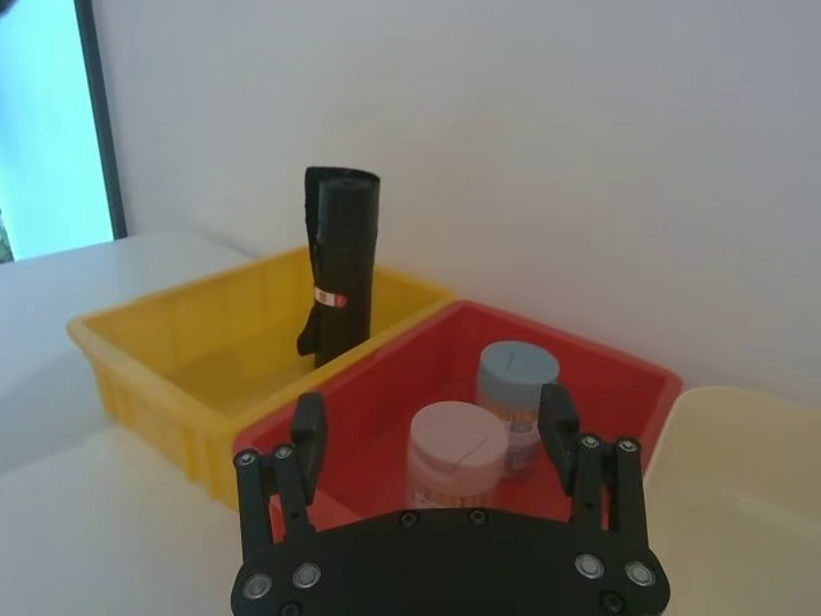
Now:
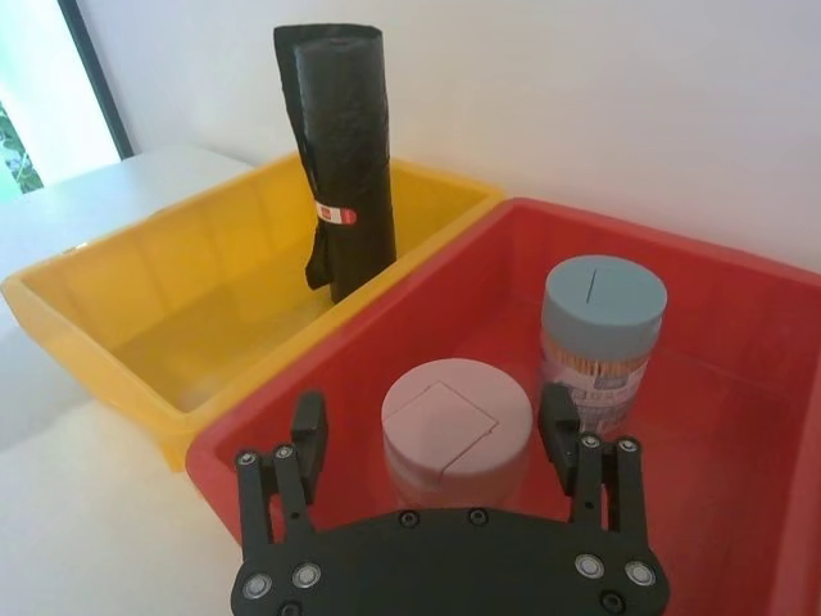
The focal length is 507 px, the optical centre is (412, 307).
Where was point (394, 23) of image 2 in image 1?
[383, 167]
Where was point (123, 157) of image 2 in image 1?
[118, 236]
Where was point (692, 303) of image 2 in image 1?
[584, 383]
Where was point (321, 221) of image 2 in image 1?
[317, 303]
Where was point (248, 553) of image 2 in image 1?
on the gripper
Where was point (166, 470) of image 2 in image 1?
[181, 480]
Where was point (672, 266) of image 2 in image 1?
[570, 355]
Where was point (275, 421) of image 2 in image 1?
[288, 432]
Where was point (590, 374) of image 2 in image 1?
[507, 419]
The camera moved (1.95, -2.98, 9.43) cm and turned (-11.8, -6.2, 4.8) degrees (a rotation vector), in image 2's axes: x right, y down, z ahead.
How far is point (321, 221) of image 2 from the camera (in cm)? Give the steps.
Same point in image 1: (317, 303)
Lens distortion: small
Without the rotation = (317, 303) rotated by (11.8, 6.2, -4.8) degrees = (367, 204)
Shift in x = 367 - 321 = 46 px
Pixels from centre = 367 - 412 = -45 px
Depth = (focal length × move right - pixels from centre × move ahead) / shift = (507 × 1.95 - (-45) × 9.43) / 46 = (988.65 - (-424.35)) / 46 = 1413 / 46 = 30.7 cm
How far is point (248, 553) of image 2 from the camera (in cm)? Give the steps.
Same point in image 1: it moves with the camera, so can't triangulate
Depth ≈ 12.1 cm
